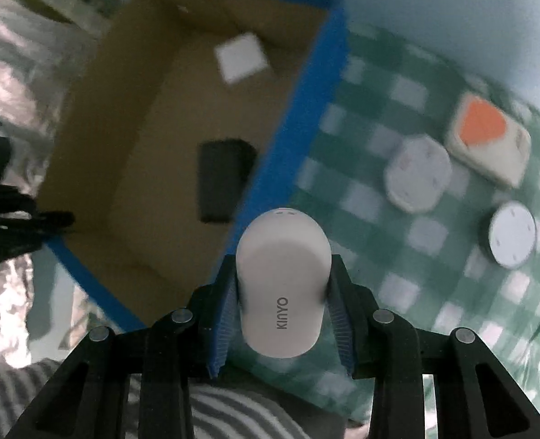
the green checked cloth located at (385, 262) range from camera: 0.245 metres
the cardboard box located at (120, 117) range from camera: 0.301 metres
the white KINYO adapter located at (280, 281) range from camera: 0.102 metres
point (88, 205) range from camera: 0.313 metres
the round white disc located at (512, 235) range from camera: 0.183 metres
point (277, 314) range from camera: 0.109 metres
